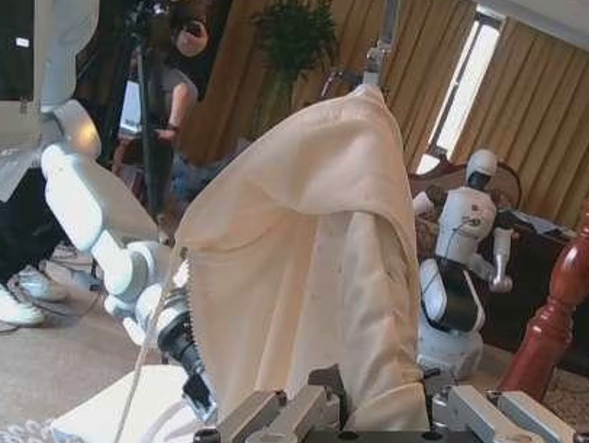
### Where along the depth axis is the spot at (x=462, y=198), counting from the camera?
About 290.9 cm

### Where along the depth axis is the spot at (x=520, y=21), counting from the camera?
About 499.2 cm

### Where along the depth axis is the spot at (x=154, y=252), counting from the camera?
About 72.5 cm

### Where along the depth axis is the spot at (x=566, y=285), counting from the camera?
About 105.1 cm

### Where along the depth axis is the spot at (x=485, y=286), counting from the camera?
About 317.0 cm

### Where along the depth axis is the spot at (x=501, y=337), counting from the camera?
About 348.5 cm

